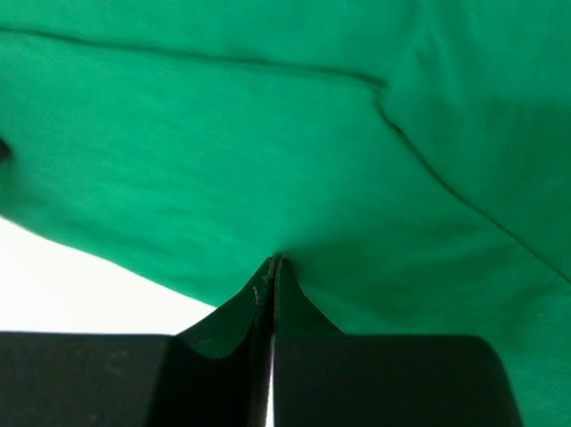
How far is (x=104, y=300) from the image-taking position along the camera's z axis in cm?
23.9

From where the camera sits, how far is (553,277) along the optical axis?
0.102 meters

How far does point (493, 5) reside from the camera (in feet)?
0.262

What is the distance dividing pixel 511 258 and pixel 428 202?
27mm

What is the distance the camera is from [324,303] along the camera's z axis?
0.477ft

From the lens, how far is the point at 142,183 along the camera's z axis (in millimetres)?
160

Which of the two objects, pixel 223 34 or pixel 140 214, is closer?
pixel 223 34

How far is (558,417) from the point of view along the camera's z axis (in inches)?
4.85

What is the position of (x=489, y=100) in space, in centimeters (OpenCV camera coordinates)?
(4.6, -2.6, 8.8)

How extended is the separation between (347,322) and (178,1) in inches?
4.67

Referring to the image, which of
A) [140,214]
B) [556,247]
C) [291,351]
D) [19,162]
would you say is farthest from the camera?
[19,162]

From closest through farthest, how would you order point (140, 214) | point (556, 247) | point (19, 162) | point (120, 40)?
point (556, 247)
point (120, 40)
point (140, 214)
point (19, 162)

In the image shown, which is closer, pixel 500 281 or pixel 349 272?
pixel 500 281

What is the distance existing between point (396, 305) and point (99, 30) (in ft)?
0.441

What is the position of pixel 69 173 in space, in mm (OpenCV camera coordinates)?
(-99, -18, 181)

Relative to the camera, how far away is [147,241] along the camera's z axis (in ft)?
0.583

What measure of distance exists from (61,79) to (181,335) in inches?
4.80

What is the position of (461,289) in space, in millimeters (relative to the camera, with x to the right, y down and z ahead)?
(52, 23, 116)

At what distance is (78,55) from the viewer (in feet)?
0.462

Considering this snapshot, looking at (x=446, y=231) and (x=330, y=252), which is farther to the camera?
(x=330, y=252)

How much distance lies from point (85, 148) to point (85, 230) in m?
0.050

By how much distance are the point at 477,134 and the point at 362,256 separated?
51mm

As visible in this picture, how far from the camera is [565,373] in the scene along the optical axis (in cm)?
11.4
